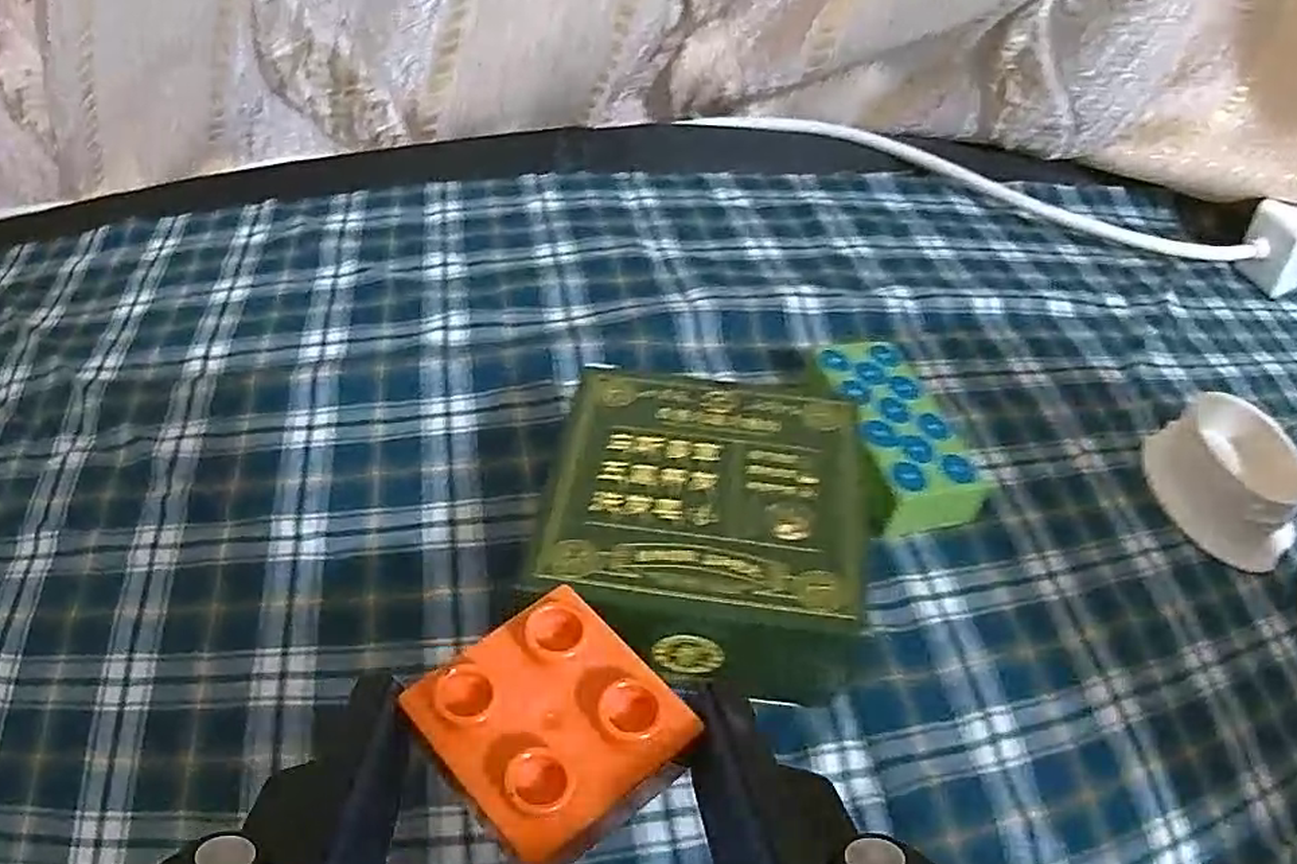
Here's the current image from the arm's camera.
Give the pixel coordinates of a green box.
(712, 533)
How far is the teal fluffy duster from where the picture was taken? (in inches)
Not in view
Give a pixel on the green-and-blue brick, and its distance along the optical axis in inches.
(907, 446), 7.8 inches
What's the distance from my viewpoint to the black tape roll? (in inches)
Black tape roll not visible
